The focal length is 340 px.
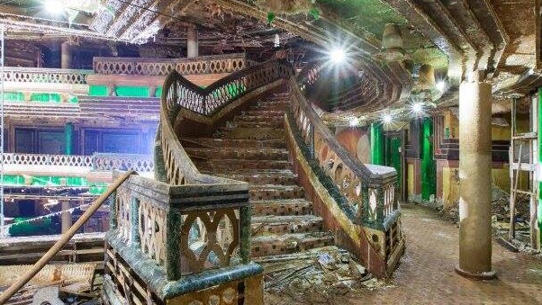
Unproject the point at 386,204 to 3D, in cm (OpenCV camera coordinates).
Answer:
(226, 102, 627)

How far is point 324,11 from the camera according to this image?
615 cm

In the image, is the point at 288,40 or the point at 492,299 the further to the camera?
the point at 288,40

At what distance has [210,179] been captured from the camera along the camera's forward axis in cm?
399

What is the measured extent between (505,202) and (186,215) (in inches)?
538

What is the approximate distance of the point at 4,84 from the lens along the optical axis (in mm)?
20719

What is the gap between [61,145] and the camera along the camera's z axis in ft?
86.0

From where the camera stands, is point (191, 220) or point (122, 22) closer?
point (191, 220)

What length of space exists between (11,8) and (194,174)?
26.6 feet

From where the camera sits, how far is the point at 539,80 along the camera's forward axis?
7298 mm

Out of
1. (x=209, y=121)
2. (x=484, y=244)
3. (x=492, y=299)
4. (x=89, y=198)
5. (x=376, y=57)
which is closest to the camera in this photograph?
(x=492, y=299)

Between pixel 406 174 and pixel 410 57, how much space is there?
511 inches

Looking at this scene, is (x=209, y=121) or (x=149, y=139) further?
(x=149, y=139)

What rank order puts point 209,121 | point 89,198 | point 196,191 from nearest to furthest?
point 196,191 → point 209,121 → point 89,198

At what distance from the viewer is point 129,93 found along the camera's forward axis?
19.1 meters

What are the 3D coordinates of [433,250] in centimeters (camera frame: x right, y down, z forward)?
(401, 242, 775)

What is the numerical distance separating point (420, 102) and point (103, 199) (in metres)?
11.6

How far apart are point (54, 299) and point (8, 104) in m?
20.7

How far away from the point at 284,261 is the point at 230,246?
2.57 m

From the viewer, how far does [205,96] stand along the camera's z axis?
34.5 feet

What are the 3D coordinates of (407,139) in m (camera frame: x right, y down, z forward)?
(8.32, -0.76, 19.68)

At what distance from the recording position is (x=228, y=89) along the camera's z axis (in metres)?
11.5

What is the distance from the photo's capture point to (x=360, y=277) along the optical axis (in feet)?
17.9
